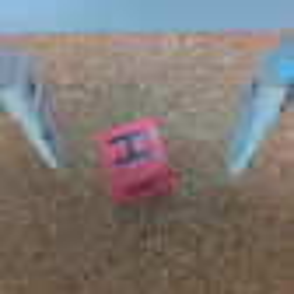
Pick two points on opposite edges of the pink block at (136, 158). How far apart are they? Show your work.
Physical size ~ 3.2 cm
Edge pixels: (104, 169), (161, 151)
Size in pixels = sqrt((161 - 104)**2 + (169 - 151)**2) = 60 px
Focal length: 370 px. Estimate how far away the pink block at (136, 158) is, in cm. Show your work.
Depth = focal length * physical size / size in pixels = 370 * 3.2 / 60 = 19.7 cm
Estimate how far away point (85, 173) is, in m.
0.241
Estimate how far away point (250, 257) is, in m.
0.211
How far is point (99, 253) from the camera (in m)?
0.219
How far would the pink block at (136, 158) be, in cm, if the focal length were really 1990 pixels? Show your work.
Depth = focal length * physical size / size in pixels = 1990 * 3.2 / 60 = 106.1 cm
